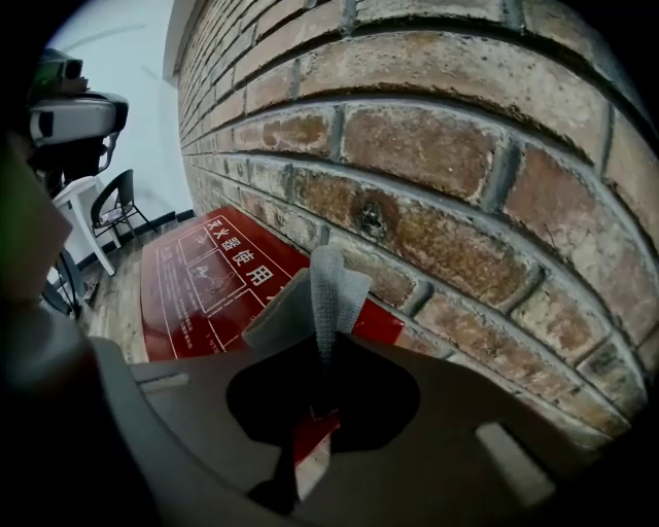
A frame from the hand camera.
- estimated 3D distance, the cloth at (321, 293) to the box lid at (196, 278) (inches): 5.8
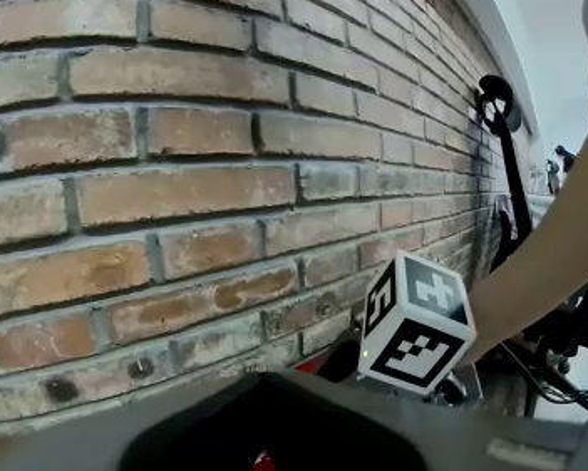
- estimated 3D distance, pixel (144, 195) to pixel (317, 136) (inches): 8.9
